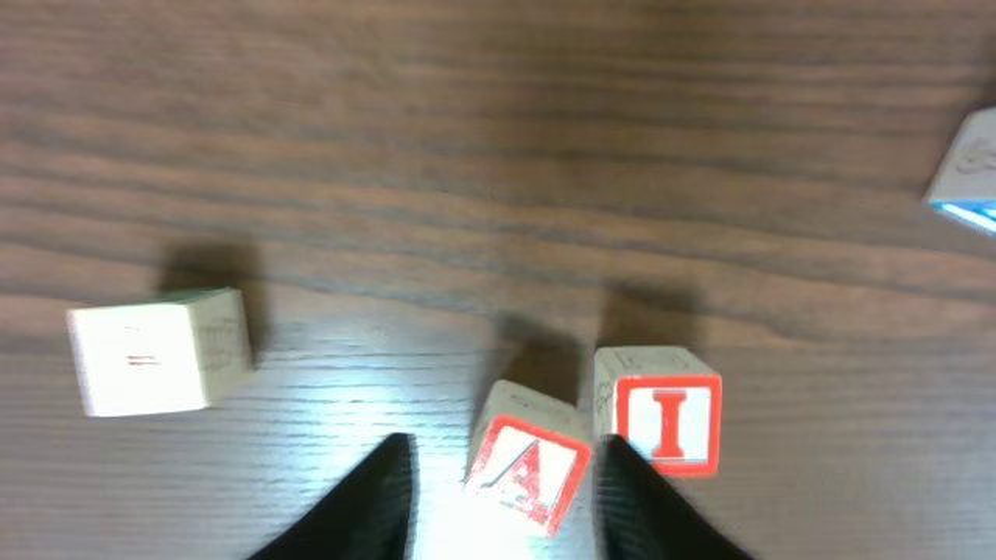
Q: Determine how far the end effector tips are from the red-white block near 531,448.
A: 4.7 cm
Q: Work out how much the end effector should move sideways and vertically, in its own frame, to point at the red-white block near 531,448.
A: right 0.9 cm, down 3.1 cm
